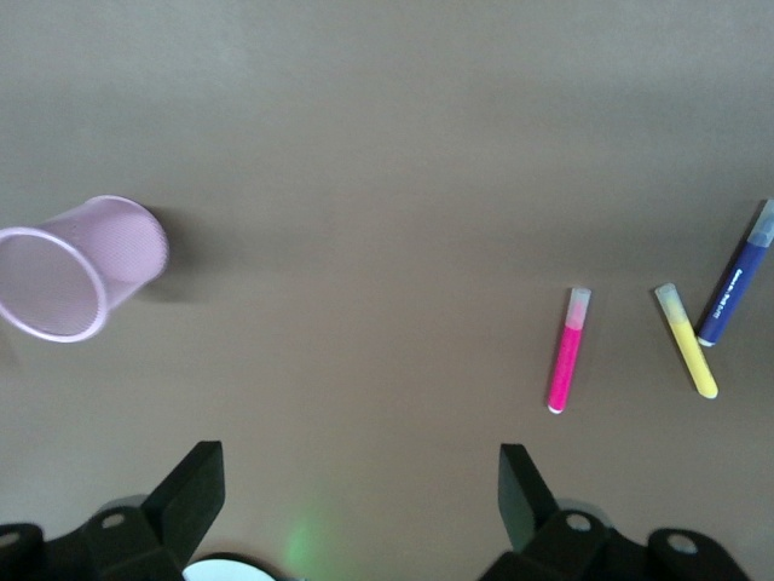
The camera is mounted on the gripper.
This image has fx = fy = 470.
For a student exercise: find the displacement, in the gripper frame, from the fingertips to the pink marker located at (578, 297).
a: right: 0.175 m, up: 0.039 m and forward: 0.251 m b: left: 0.175 m, down: 0.039 m and forward: 0.251 m c: right: 0.175 m, down: 0.039 m and forward: 0.251 m d: left: 0.175 m, up: 0.039 m and forward: 0.251 m
a
